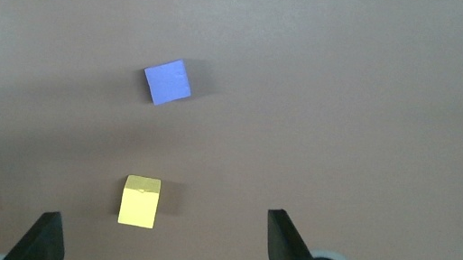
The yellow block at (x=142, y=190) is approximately 5.7cm in width.
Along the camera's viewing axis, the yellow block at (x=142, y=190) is 56.9cm out.
